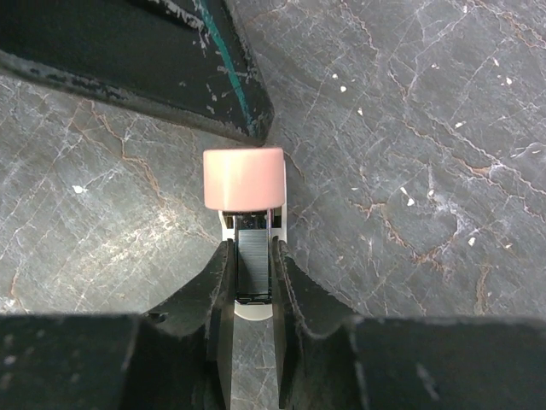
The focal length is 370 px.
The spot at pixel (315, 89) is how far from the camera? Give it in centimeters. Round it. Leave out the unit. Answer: 17
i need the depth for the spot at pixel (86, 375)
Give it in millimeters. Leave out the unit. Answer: 30
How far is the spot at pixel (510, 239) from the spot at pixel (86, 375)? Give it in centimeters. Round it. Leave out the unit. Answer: 18
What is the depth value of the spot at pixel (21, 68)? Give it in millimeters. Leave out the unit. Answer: 61
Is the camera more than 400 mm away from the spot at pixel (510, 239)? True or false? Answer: false
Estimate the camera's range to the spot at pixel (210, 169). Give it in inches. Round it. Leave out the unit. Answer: 5
